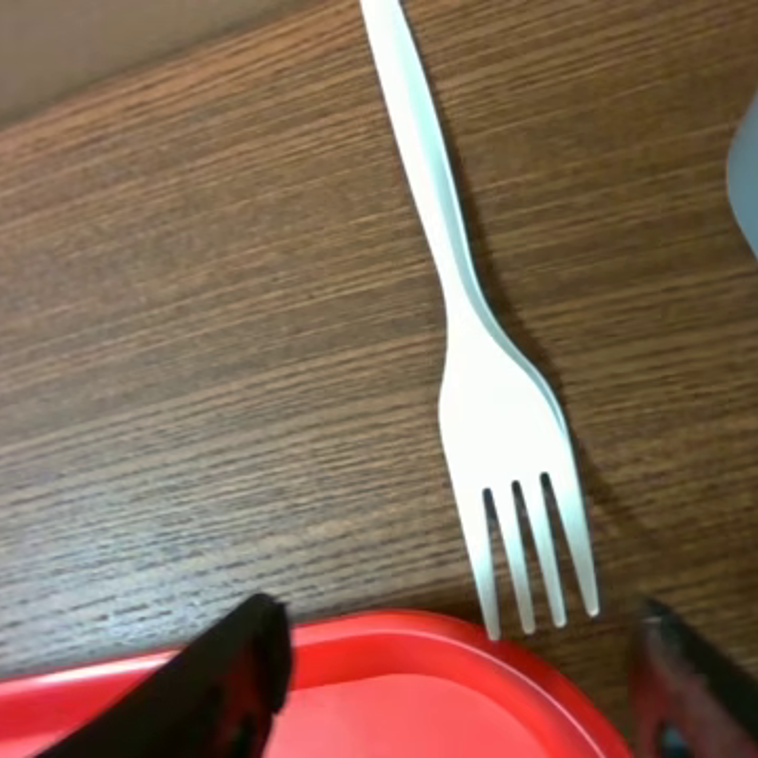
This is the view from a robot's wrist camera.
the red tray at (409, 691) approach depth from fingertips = 28mm
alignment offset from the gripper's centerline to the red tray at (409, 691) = left 9mm, down 45mm
